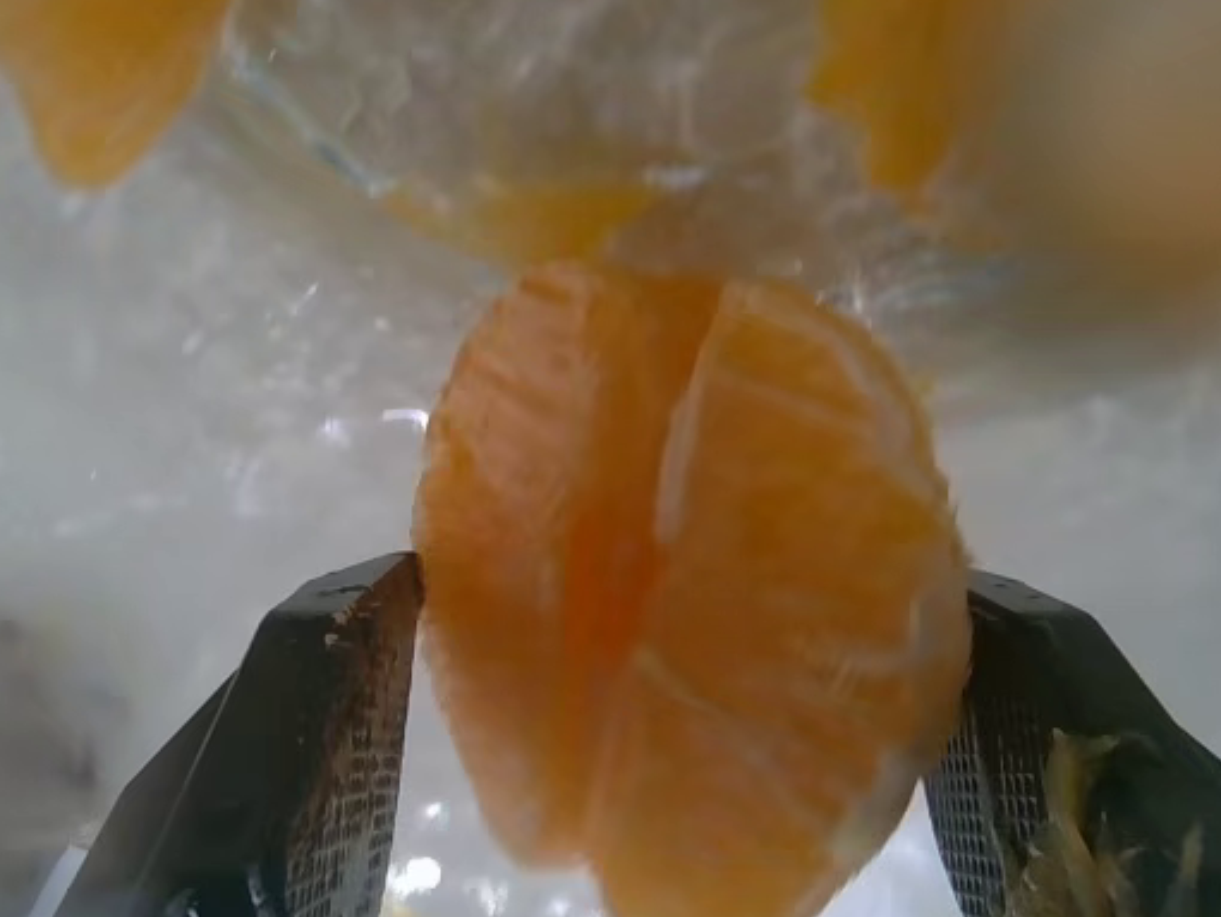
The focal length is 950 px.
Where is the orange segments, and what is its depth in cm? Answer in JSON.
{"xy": [697, 602], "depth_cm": 7.8}
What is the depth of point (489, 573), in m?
0.090
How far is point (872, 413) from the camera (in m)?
0.076
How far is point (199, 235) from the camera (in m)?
0.097
